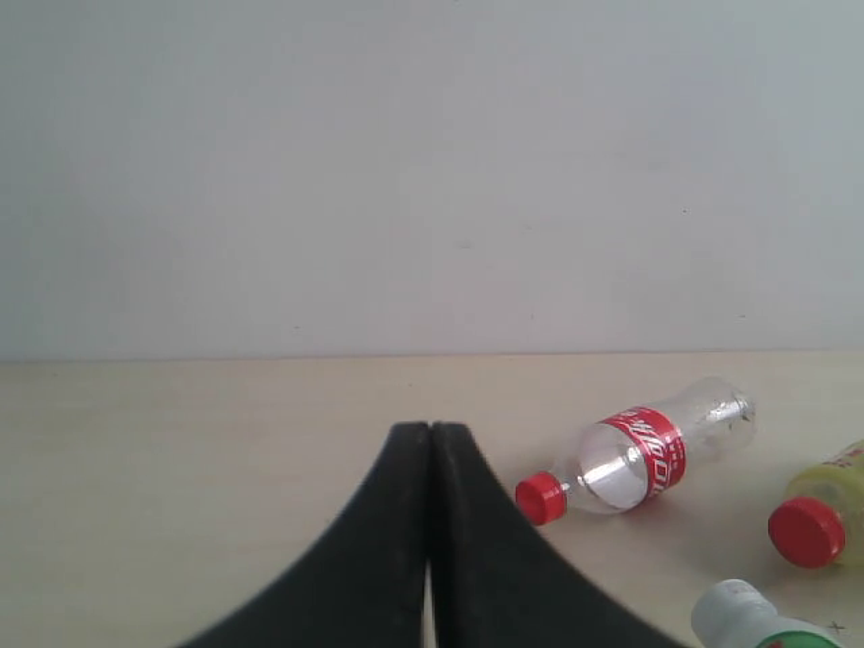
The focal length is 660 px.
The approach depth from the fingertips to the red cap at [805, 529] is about 24 cm.
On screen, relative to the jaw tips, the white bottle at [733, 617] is lower.
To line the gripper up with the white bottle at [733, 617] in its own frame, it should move 14 cm to the right and 19 cm down.
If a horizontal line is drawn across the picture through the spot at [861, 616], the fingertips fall above it.
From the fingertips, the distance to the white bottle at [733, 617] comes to 28 cm.
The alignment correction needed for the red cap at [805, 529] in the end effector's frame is 23 cm to the right and 21 cm down.
